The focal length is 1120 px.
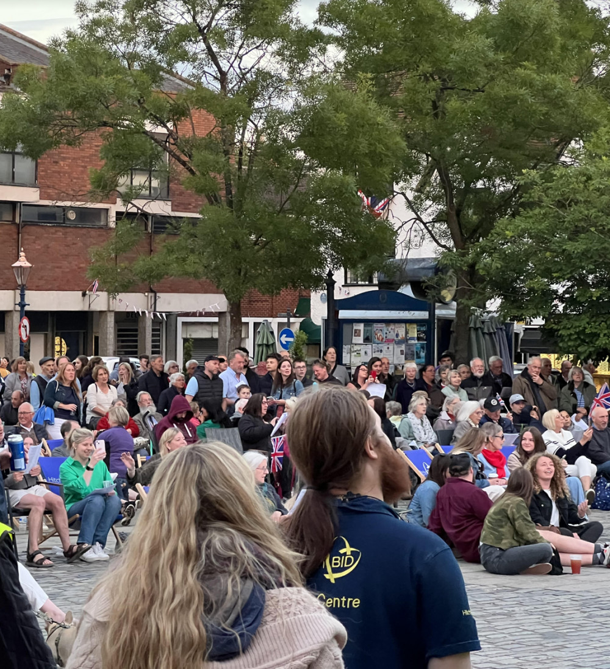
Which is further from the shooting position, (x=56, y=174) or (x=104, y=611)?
(x=56, y=174)

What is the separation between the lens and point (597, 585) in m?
9.91

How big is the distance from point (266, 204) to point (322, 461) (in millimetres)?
20441

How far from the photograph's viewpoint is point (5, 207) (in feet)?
129

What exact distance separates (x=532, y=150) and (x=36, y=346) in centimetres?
2223

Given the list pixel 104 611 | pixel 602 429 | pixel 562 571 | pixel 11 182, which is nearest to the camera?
pixel 104 611

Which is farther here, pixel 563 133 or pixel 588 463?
pixel 563 133

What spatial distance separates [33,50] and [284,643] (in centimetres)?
4621

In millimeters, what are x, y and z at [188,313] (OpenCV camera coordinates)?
(-4601, -841, 44156)

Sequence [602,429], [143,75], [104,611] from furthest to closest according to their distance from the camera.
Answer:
[143,75]
[602,429]
[104,611]

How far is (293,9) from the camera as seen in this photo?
23359mm

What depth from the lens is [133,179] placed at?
3959 cm

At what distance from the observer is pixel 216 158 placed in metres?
22.1

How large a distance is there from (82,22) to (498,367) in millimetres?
11292

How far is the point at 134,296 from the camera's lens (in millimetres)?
41812

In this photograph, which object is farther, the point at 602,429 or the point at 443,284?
the point at 443,284

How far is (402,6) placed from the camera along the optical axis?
2480 cm

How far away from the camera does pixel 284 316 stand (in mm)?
46656

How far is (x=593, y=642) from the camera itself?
755 centimetres

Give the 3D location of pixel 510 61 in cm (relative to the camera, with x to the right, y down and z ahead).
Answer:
(450, -598, 2452)

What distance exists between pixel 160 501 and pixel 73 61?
21.0 meters

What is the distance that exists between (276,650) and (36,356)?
4000 cm

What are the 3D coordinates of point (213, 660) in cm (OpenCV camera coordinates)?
(-18, 65, 222)
